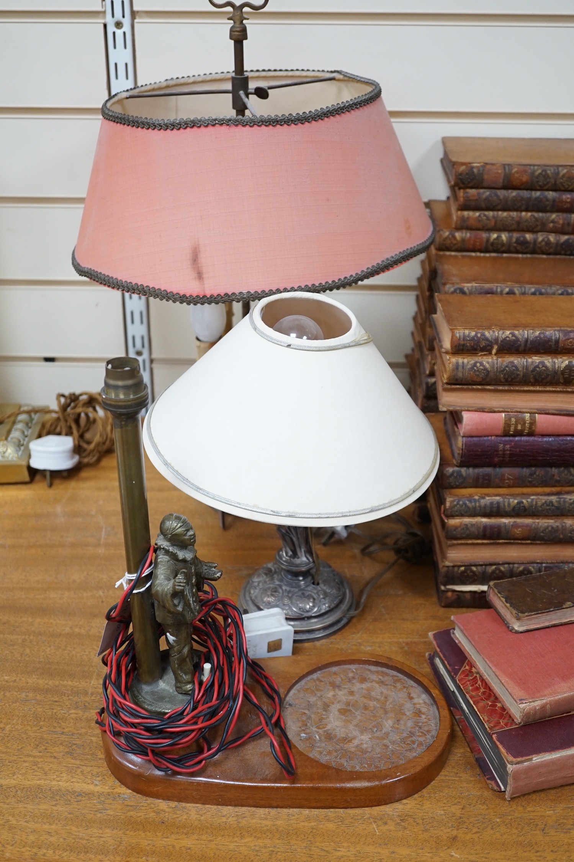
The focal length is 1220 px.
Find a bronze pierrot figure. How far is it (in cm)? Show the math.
Location: (179, 593)
Edges: (177, 516), (181, 693)
Span in the image = sqrt((181 - 177)^2 + (693 - 516)^2) = 177 px
True span ≈ 14.4 cm
Depth = focal length * true span / span in the image = 1220 * 14.4 / 177 = 99.3 cm
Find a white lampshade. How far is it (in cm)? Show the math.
Location: (293, 422)
Edges: (151, 407), (435, 440)
Span in the image = sqrt((435 - 151)^2 + (440 - 407)^2) = 286 px
True span ≈ 23.8 cm
Depth = focal length * true span / span in the image = 1220 * 23.8 / 286 = 101.5 cm
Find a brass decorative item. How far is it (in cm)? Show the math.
Location: (171, 556)
Edges: (122, 357), (176, 706)
Span in the image = sqrt((176 - 122)^2 + (706 - 357)^2) = 353 px
True span ≈ 28.6 cm
Depth = focal length * true span / span in the image = 1220 * 28.6 / 353 = 98.8 cm
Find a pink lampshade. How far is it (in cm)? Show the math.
Location: (248, 191)
Edges: (85, 203), (413, 180)
Span in the image = sqrt((413 - 85)^2 + (203 - 180)^2) = 329 px
True span ≈ 29.2 cm
Depth = focal length * true span / span in the image = 1220 * 29.2 / 329 = 108.3 cm
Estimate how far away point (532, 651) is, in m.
1.057
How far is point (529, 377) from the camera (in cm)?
115.6
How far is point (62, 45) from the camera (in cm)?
141.0
